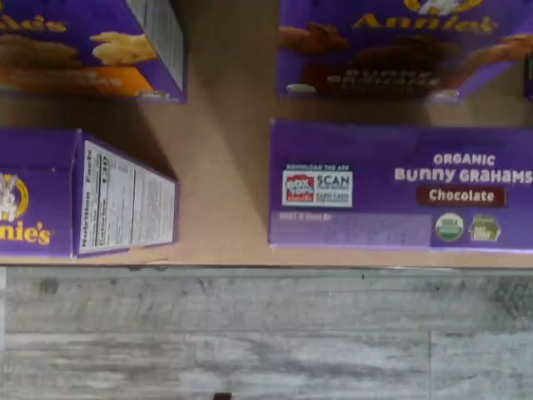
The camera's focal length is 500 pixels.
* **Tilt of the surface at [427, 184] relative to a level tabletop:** 1°
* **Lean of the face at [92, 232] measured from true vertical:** 1°
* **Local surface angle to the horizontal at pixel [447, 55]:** 86°
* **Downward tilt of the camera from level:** 90°
